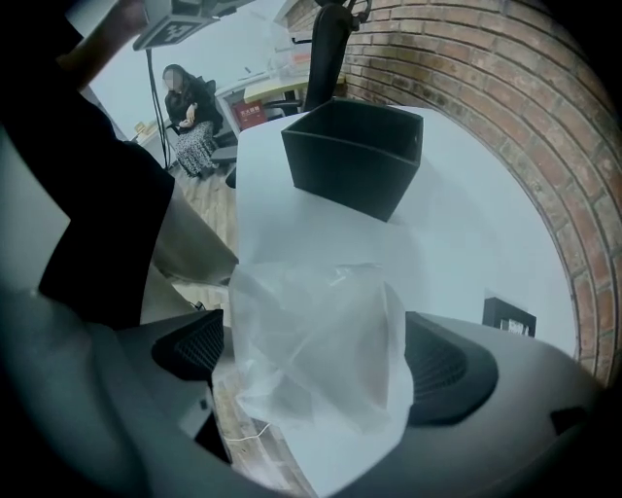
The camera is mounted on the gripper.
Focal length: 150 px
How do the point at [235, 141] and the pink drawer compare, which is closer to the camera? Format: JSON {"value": null}
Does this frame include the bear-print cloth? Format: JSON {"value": false}
